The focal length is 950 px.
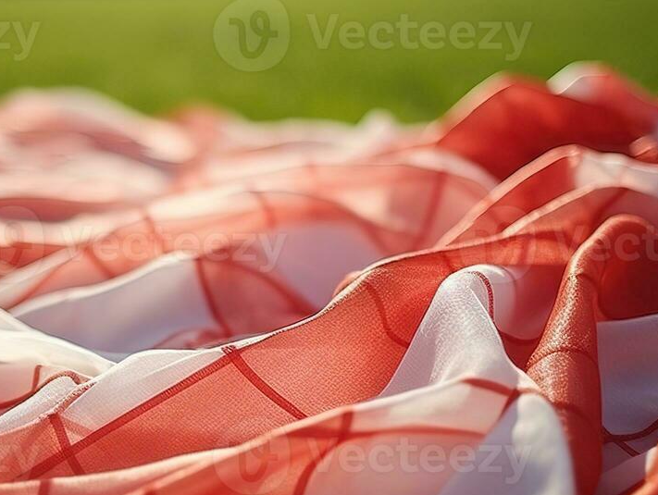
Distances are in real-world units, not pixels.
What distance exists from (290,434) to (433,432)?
0.12 m

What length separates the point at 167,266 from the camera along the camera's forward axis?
47.4 inches

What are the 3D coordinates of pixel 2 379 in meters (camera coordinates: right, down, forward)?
(-0.36, 0.14, 1.00)

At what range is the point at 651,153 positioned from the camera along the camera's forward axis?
1.44 meters

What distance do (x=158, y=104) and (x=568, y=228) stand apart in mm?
2931

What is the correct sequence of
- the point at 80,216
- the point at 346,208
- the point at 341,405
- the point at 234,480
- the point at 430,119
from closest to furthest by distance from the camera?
the point at 234,480 < the point at 341,405 < the point at 346,208 < the point at 80,216 < the point at 430,119

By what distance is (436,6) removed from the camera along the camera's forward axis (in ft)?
33.5

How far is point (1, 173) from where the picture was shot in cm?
209

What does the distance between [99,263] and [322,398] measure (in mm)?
537

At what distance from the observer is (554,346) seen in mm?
888

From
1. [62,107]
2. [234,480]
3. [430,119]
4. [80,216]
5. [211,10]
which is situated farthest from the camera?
[211,10]

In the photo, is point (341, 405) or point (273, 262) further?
point (273, 262)

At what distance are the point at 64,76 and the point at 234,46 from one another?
1745 mm

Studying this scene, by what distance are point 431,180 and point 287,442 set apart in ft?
2.40

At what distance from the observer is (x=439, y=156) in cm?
150

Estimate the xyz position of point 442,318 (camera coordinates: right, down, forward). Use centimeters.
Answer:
(10, 7, 88)

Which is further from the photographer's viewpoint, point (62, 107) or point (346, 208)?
point (62, 107)

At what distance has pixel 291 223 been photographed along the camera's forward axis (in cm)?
133

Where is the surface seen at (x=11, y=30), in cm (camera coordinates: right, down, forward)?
(-246, -169, 721)

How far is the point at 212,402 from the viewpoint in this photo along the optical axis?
877 millimetres

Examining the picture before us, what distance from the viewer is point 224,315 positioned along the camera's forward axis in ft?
3.89

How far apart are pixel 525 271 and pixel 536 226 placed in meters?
0.09

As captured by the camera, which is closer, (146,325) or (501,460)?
(501,460)
